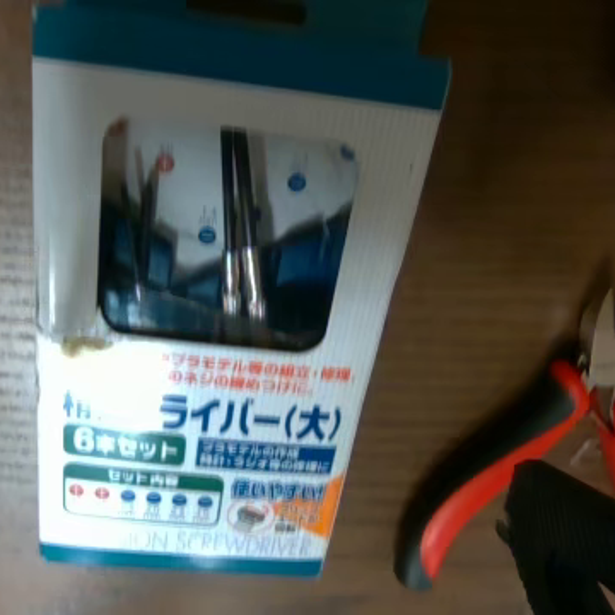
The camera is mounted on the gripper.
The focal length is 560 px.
As viewed from the wrist camera, by how much is the blue-and-white screwdriver box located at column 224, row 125 above or below the gripper's line?
=> 59 millimetres up.
Does the red-and-black cutting pliers sit on the left-hand side of the gripper in this picture? Yes or no?
=> No.
Compute the lateral displacement of the blue-and-white screwdriver box from the center of the fingertips.
=> 2 millimetres to the left.
